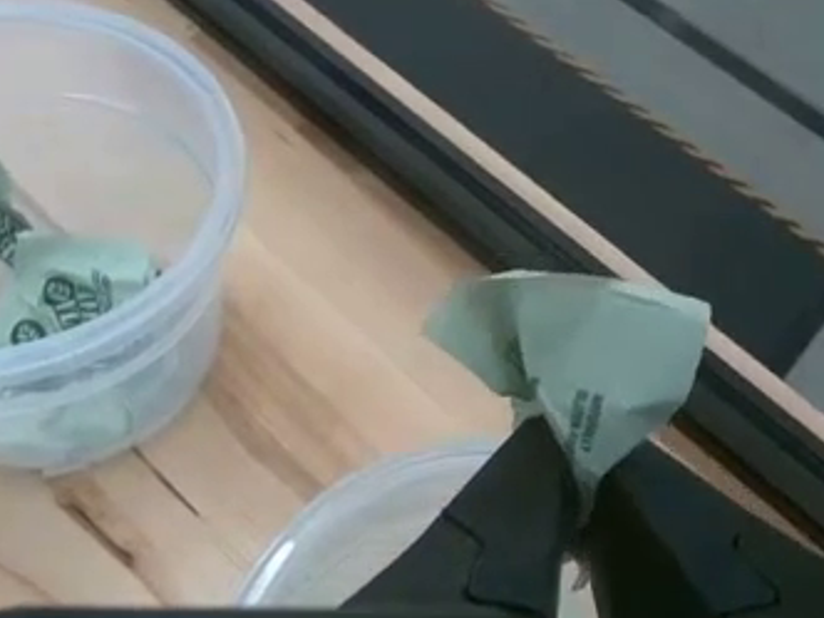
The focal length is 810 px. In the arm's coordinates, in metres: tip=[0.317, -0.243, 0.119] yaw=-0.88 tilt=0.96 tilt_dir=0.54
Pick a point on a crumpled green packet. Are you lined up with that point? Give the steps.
Crumpled green packet: pixel (572, 363)
Where the gripper would land if lowered straight down: (570, 443)
Offset right in the image ≈ -0.005 m
Offset up in the image ≈ 0.002 m
Image right, in the arm's axes = (cos(yaw), sin(yaw)) = (cos(-0.88), sin(-0.88)) = (0.637, -0.771)
Image up, in the arm's axes = (-sin(yaw), cos(yaw)) = (0.771, 0.637)
Move = offset right × image right + offset up × image up = -0.005 × (0.637, -0.771) + 0.002 × (0.771, 0.637) = (-0.002, 0.005) m
Goal = tip + move = (0.317, -0.243) + (-0.002, 0.005) = (0.315, -0.238) m
Length of the move = √((-0.002)² + 0.005²) = 0.005 m
Lined up (within 0.02 m)? 0.005 < 0.02, so yes
